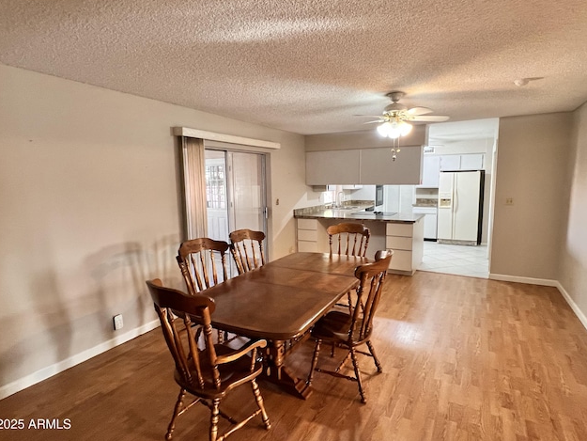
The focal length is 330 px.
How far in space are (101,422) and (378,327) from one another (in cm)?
224

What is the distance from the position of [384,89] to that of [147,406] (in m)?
2.92

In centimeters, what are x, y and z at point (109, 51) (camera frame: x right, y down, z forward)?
(-108, -99, 193)

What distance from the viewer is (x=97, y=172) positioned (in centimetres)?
261

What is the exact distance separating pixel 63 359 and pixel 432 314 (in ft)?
10.7

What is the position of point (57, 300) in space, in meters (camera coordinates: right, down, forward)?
(-1.72, 0.58, 2.42)

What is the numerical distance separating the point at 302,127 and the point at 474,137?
384 cm

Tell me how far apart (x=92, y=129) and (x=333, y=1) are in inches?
82.7

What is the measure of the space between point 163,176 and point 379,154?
3226 millimetres

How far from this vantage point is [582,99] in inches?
125

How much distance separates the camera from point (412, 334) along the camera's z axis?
9.67ft

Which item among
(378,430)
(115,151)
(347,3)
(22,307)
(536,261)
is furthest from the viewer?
(536,261)

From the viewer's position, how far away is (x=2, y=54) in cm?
192

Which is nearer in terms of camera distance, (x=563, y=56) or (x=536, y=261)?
(x=563, y=56)

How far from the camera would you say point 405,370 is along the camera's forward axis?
2.40 m

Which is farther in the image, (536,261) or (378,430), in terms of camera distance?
(536,261)

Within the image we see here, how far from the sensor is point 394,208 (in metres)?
7.64

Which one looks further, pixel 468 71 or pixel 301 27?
pixel 468 71

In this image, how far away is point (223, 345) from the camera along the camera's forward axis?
2.03m

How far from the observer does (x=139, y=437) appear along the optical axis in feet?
6.01

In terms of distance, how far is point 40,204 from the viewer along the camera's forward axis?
2296 millimetres

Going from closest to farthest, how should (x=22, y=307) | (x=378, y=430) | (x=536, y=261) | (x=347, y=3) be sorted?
(x=347, y=3) < (x=378, y=430) < (x=22, y=307) < (x=536, y=261)

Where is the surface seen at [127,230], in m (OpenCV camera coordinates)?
(-1.44, 0.09, 2.86)
